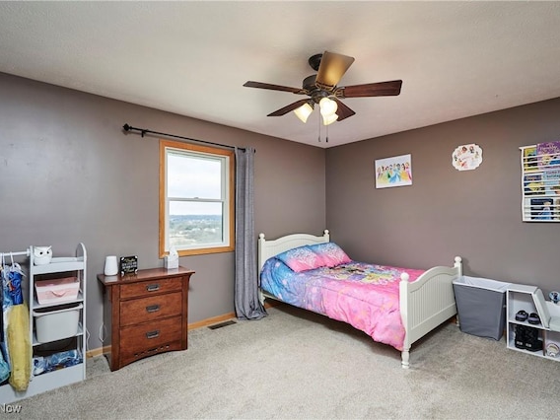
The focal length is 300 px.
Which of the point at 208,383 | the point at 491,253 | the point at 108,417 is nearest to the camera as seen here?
the point at 108,417

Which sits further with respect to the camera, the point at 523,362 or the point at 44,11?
the point at 523,362

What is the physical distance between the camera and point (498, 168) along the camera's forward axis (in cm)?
331

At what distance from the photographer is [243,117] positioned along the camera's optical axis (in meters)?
3.53

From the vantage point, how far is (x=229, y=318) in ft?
12.3

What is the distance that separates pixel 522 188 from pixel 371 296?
2.02 m

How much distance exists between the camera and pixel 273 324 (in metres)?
3.57

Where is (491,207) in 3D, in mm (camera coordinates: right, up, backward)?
(2381, 27, -3361)

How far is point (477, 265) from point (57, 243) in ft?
14.2

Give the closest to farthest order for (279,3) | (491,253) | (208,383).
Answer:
(279,3) → (208,383) → (491,253)

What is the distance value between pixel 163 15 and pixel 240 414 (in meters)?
2.51

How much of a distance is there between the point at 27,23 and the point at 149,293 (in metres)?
2.12

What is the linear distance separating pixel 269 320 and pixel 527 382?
2.48 meters

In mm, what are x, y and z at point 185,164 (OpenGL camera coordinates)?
(-1119, 545, -3580)

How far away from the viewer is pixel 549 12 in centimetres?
171

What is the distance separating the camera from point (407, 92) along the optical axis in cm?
280

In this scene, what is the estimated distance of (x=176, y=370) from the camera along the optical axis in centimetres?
254

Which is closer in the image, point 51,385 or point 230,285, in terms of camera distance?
point 51,385

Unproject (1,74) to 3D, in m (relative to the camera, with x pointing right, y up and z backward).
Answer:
(-2.25, 1.09, -2.44)

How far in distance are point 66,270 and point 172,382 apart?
1210 millimetres

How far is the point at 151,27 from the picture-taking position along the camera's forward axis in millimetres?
1852

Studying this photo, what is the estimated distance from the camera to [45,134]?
2.62 metres
